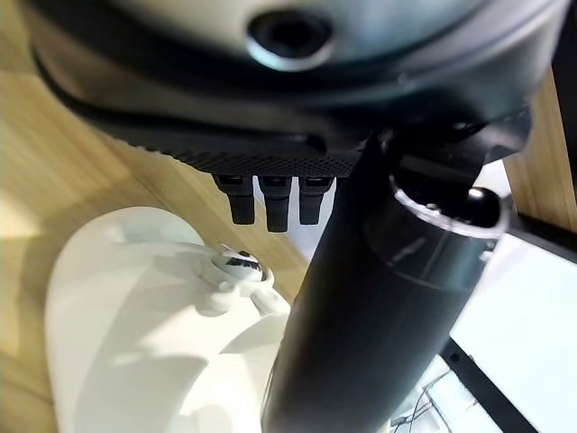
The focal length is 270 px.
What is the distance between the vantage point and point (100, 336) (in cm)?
13.3

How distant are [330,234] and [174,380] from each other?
0.379 feet

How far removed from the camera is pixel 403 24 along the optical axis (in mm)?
41

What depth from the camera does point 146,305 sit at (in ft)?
0.476

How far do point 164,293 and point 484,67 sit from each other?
0.163 metres

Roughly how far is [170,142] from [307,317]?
5.2 centimetres

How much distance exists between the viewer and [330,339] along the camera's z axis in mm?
63

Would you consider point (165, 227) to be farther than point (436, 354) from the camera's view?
Yes

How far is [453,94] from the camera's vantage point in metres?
0.049

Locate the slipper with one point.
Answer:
[135, 342]

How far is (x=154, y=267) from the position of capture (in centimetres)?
16.4

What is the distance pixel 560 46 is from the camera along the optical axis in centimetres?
21.3

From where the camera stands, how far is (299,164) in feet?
0.257

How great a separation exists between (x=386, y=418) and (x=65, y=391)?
0.466 ft

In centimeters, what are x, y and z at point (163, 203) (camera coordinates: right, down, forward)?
(-13.7, -2.3, 27.2)

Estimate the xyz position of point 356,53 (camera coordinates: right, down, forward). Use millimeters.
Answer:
(9, -27, 43)

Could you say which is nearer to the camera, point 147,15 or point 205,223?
point 147,15

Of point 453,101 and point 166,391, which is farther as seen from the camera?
point 166,391
